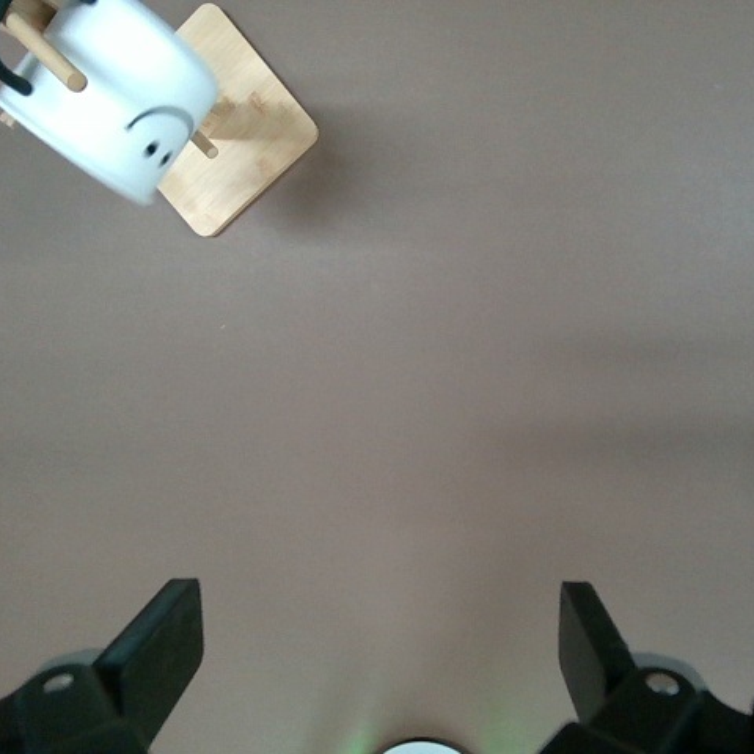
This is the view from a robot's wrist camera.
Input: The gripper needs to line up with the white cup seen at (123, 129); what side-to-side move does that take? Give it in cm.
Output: 15.0 cm left
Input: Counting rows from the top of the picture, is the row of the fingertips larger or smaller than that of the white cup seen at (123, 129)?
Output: larger
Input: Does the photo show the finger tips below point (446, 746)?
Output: no
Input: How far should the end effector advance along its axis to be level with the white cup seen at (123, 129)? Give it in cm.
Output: roughly 17.9 cm
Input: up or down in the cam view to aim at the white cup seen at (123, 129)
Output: up
